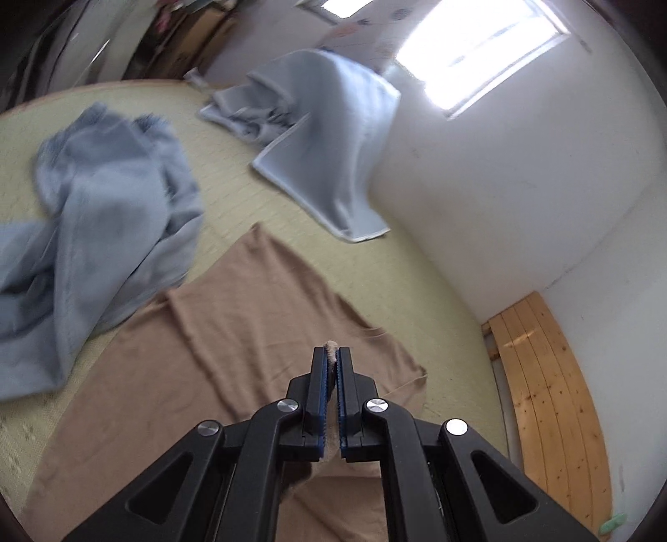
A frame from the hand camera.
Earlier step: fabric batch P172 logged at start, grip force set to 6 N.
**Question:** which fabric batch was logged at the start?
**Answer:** Batch P172

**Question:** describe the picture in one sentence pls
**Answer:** A black two-finger gripper pinches a brown cloth on a pale yellow-green surface, with light blue-grey cloths behind it, slatted wood at the right and a bright window above.

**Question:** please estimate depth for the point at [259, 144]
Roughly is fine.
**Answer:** 65 cm

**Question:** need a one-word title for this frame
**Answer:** Laundry

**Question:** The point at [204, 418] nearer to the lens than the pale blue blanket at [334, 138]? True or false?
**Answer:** true

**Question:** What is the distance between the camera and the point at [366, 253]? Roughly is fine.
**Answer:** 74 cm

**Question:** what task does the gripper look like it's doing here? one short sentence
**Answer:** It seems to be handling or folding cloth items laid out on a flat surface.

